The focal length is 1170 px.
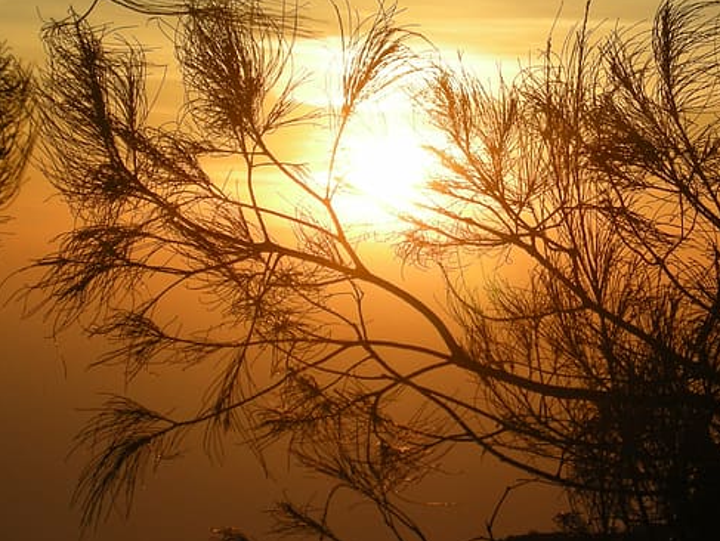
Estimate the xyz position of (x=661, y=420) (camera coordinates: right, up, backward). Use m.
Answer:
(1.10, -0.55, -4.25)

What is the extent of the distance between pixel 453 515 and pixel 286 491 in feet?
3.03

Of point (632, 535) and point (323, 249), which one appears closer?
point (632, 535)

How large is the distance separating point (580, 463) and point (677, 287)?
889 millimetres

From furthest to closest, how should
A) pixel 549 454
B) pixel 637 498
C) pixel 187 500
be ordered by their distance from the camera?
pixel 187 500 → pixel 549 454 → pixel 637 498

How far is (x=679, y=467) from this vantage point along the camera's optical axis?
4.07m

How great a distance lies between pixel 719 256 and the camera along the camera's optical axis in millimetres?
5024

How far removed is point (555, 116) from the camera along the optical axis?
5319mm

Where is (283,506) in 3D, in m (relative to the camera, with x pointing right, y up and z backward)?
(-0.39, -1.19, -6.02)

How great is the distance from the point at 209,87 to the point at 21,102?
128 cm

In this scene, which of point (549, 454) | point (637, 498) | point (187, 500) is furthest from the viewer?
point (187, 500)

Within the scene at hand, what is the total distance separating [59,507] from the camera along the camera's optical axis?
239ft

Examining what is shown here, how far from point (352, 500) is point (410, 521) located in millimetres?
488

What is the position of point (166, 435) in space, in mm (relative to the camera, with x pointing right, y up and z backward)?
(-848, -723, -5245)

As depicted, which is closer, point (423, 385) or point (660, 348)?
point (660, 348)

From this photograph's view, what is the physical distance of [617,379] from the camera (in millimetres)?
4610

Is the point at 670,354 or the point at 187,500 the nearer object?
the point at 670,354

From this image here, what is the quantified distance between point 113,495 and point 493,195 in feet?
7.10

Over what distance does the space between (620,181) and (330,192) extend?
1.33m

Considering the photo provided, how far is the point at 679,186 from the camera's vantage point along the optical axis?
524 cm

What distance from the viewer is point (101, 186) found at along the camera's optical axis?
5.21 m

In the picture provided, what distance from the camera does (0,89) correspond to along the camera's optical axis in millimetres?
5947

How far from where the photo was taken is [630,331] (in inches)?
188
